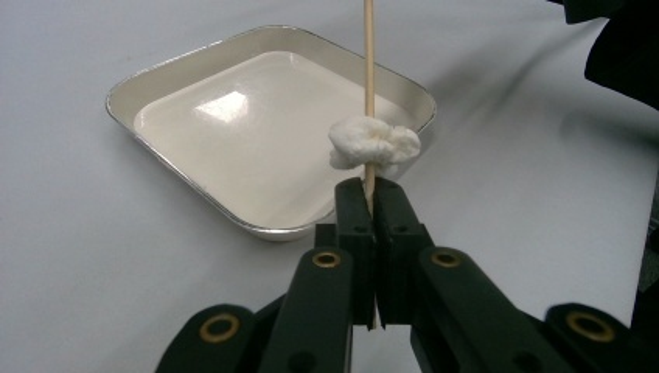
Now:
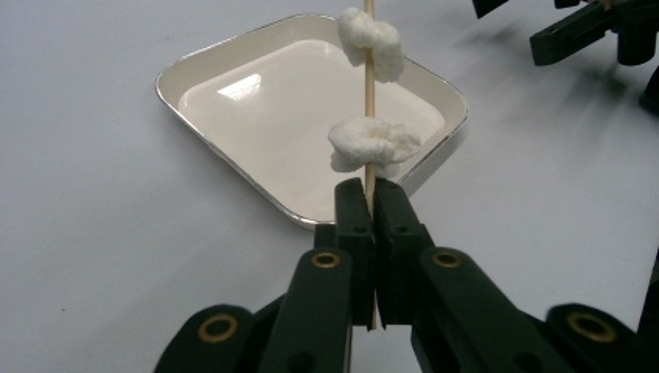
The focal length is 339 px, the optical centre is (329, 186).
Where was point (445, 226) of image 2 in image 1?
hidden
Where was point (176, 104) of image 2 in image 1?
[130, 122]
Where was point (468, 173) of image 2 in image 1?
[441, 173]
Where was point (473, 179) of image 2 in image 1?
[447, 179]
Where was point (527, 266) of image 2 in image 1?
[509, 266]
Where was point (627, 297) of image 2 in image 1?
[618, 293]
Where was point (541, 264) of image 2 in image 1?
[524, 264]
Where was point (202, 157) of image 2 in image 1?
[157, 173]
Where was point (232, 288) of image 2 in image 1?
[181, 310]
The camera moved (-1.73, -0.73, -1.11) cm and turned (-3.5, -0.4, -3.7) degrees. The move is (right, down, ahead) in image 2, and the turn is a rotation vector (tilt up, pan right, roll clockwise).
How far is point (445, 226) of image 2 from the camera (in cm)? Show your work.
In image 1: hidden, so can't triangulate
Depth by eye ≈ 17.8 cm
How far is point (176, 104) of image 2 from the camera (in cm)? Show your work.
In image 1: (130, 122)
Lens distortion: small
With the camera's turn undone = (130, 122) rotated by (3.5, 0.4, 3.7) degrees = (136, 88)
Parallax in x = 136 − 176 = -40 px
Pixels from centre = 136 − 329 = -193 px
Depth = (focal length × move right − pixels from centre × move ahead) / parallax = (339 × (-1.73) − (-193) × (-1.11)) / (-40) = (-586.47 − 214.23) / (-40) = -800.7 / (-40) = 20.0 cm
